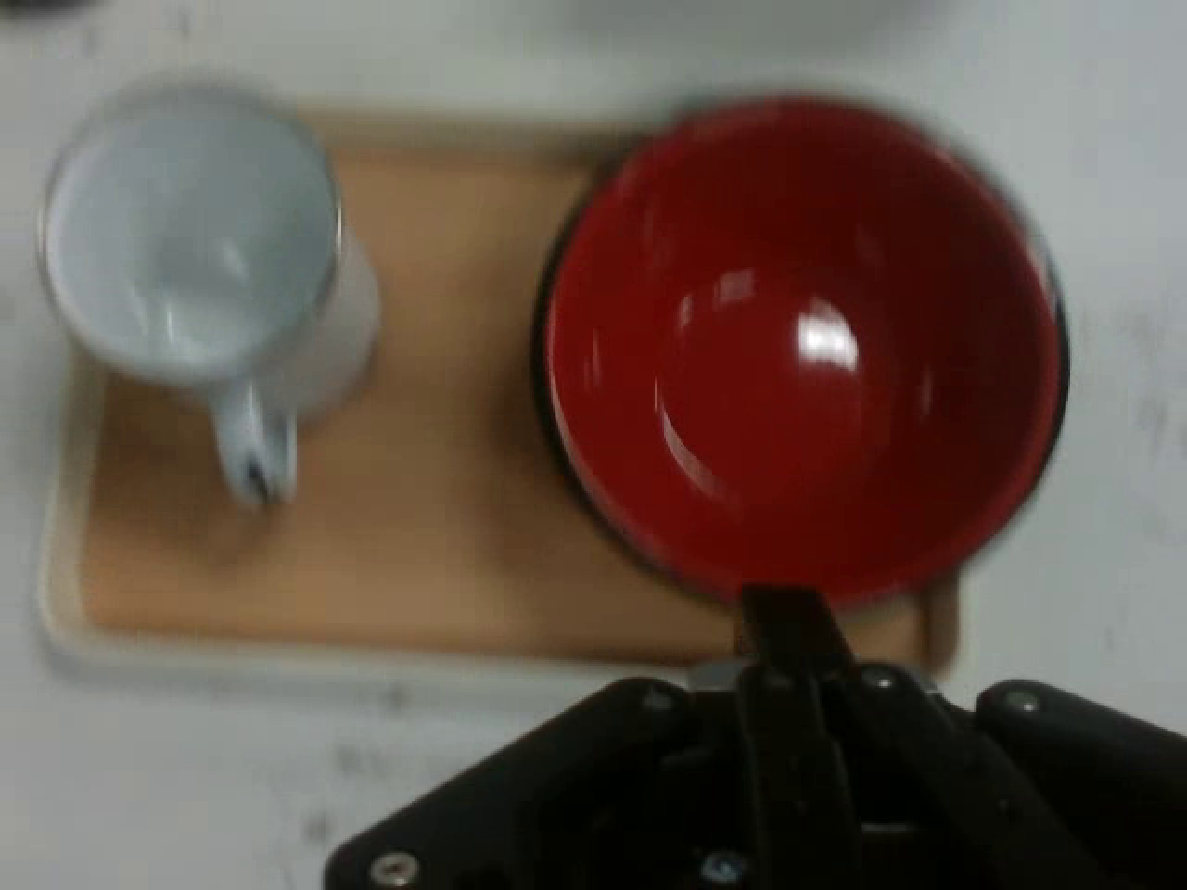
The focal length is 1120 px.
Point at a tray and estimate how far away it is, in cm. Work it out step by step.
Location: (434, 560)
Opposite edges: (381, 683), (417, 115)
Size in pixels = √((417 − 381)² + (683 − 115)²) = 569 px
Physical size ≈ 20.0 cm
Depth = focal length × physical size / size in pixels = 1120 × 20.0 / 569 = 39.4 cm
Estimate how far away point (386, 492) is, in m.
0.381
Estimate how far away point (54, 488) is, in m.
0.383
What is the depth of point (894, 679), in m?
0.131
